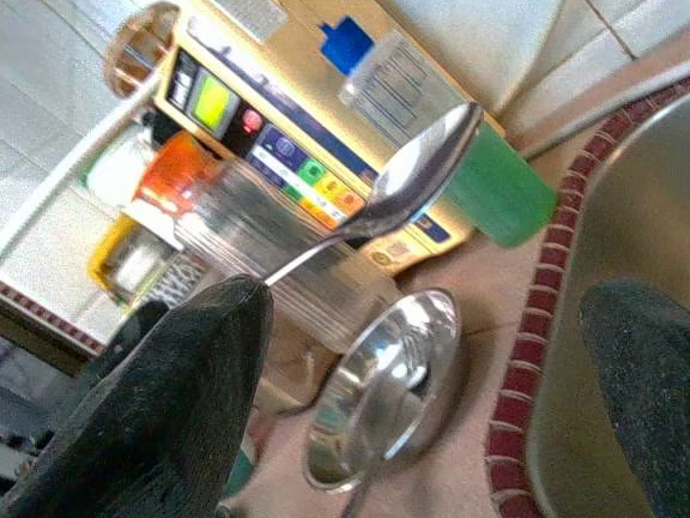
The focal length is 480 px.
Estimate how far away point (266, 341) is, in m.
0.10
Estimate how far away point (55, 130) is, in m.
0.82
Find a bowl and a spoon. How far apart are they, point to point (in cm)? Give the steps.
Bowl: pixel (413, 337), depth: about 37.0 cm
Spoon: pixel (413, 179), depth: about 19.0 cm
Gap across the image: about 8.9 cm
Depth gap = 37.0 - 19.0 = 18.0 cm
Straight-line distance = sqrt(gap across the image^2 + depth gap^2) = sqrt(8.9^2 + 18.0^2) = 20.1 cm
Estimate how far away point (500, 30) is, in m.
0.43
